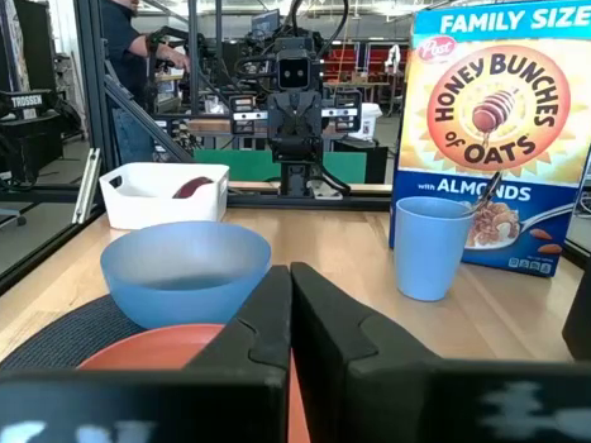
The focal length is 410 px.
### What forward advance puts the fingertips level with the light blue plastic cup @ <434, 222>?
0.286 m.

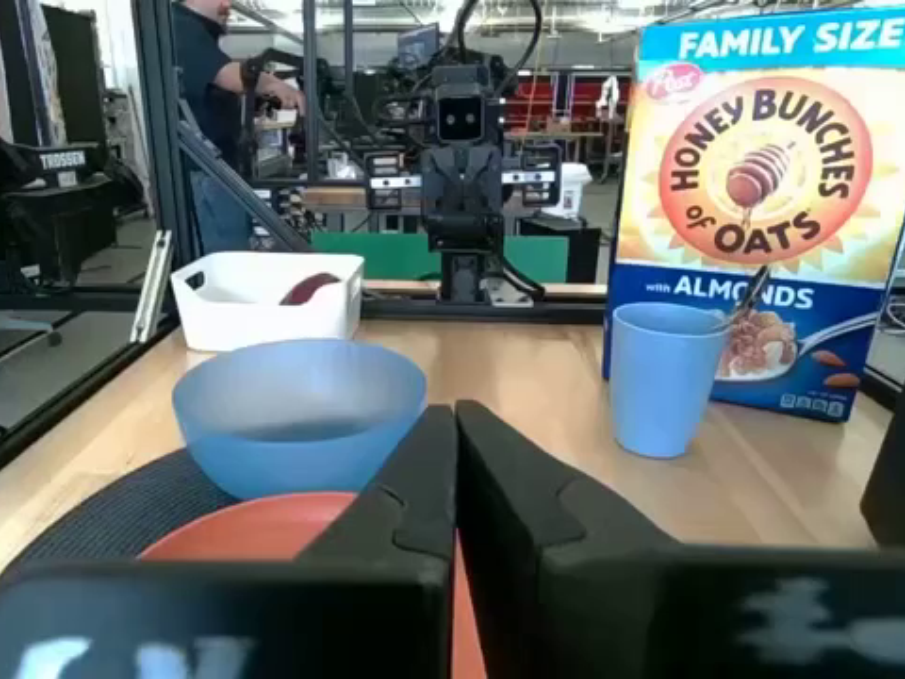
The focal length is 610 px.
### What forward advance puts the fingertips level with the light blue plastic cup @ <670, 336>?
0.284 m.

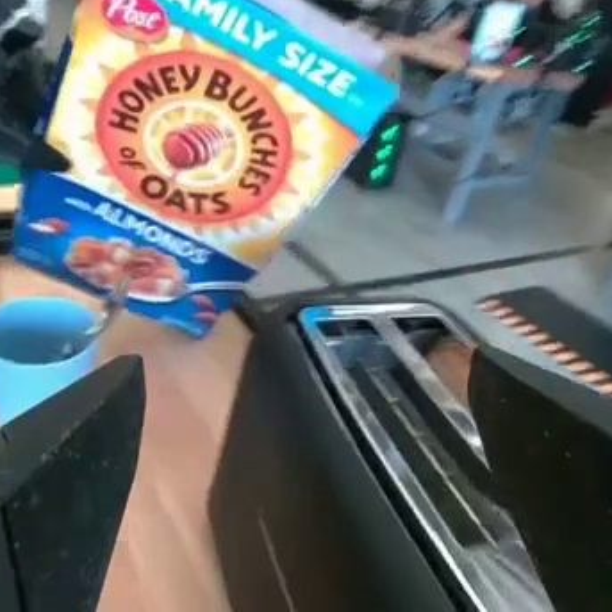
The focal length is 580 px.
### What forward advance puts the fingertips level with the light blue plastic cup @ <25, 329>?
0.272 m.

